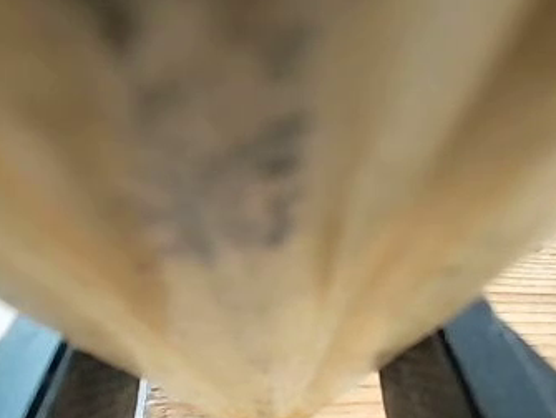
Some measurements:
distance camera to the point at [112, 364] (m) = 0.08
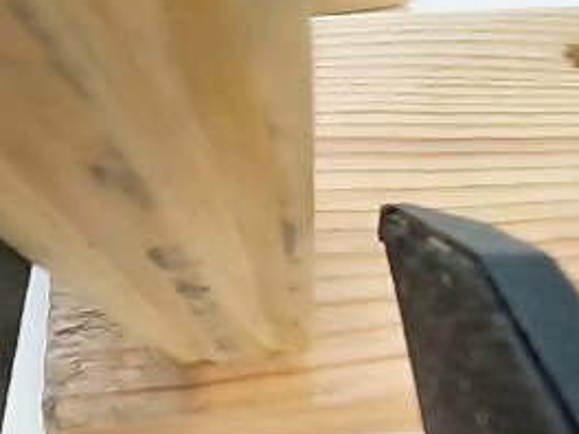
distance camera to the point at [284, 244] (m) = 0.10
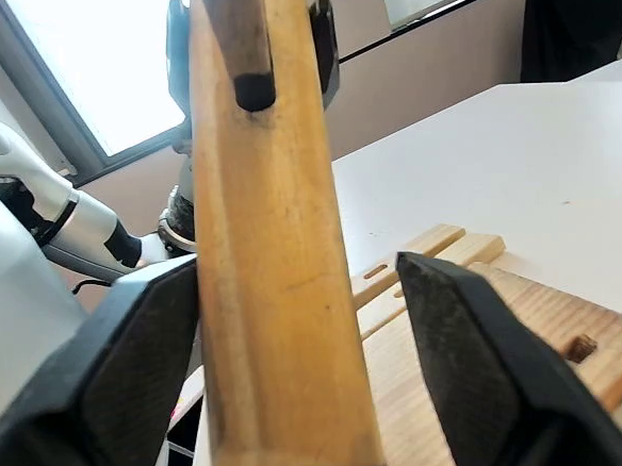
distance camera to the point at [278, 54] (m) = 0.10
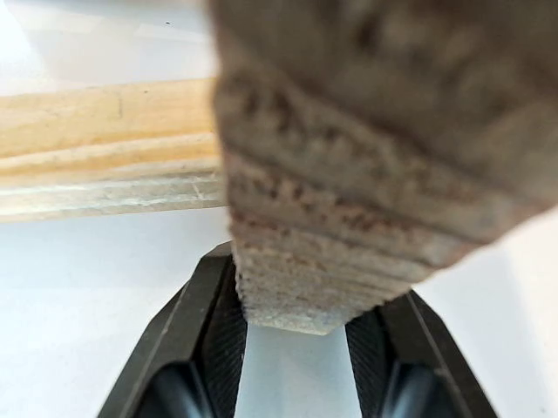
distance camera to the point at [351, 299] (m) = 0.06
